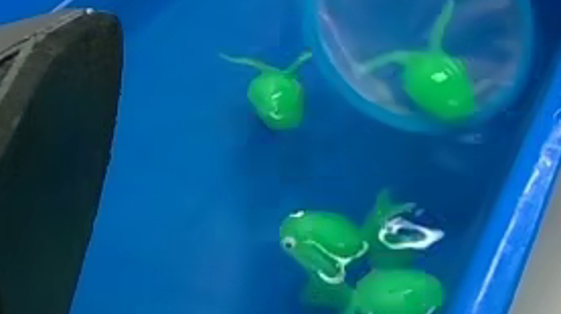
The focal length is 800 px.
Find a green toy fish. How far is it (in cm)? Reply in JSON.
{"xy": [436, 80], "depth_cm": 24.8}
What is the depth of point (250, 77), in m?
0.282
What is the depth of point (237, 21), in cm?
31.2
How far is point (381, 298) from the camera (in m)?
0.198
